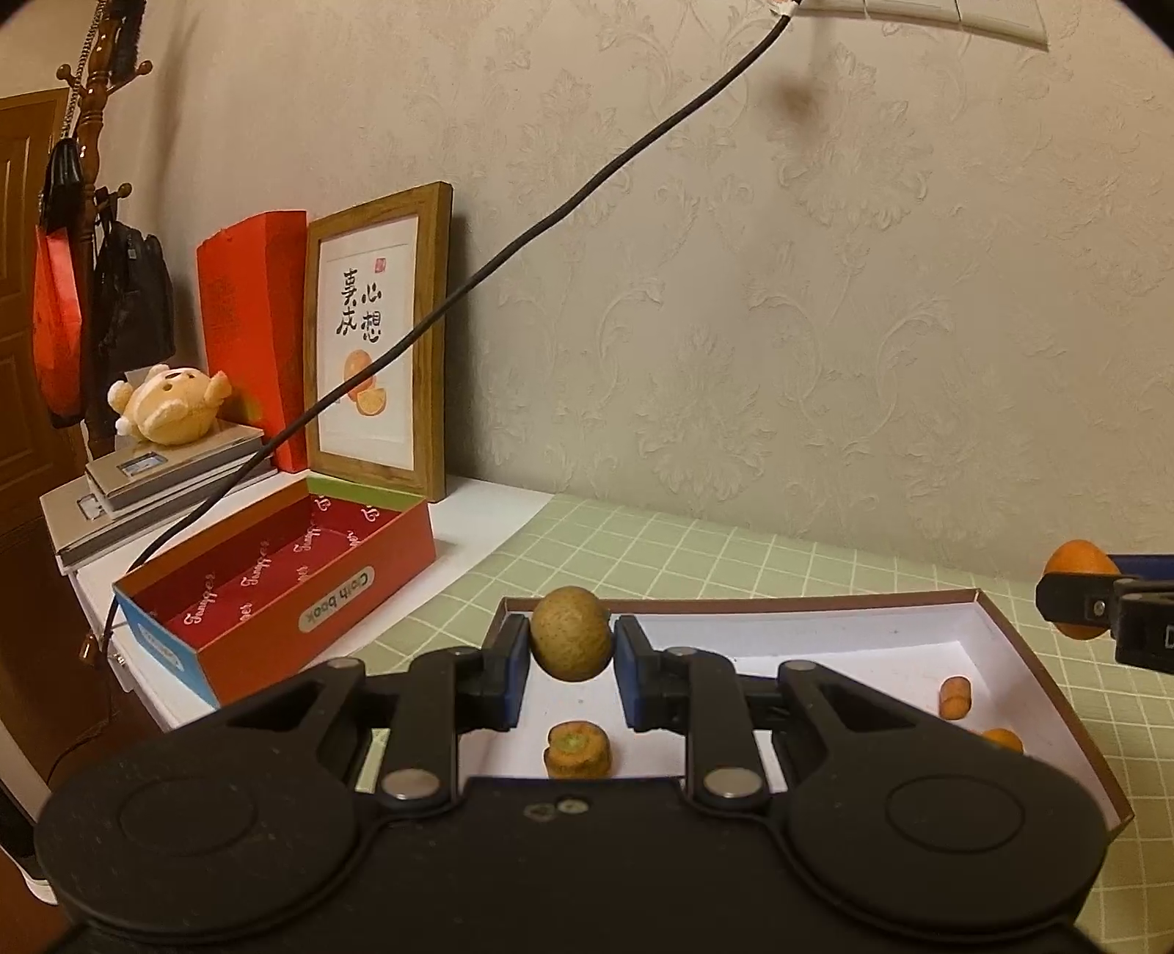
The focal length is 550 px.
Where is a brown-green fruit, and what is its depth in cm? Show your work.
Pixel: (569, 624)
Edge pixels: (571, 586), (571, 681)
Size in pixels = 681 - 586 = 95 px
Actual size: about 2.6 cm
Depth = focal length * actual size / size in pixels = 550 * 2.6 / 95 = 15.1 cm
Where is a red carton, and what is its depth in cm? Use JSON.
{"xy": [193, 601], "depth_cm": 39.4}
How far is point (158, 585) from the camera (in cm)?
36.2
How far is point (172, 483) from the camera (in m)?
0.574
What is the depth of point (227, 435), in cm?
67.0
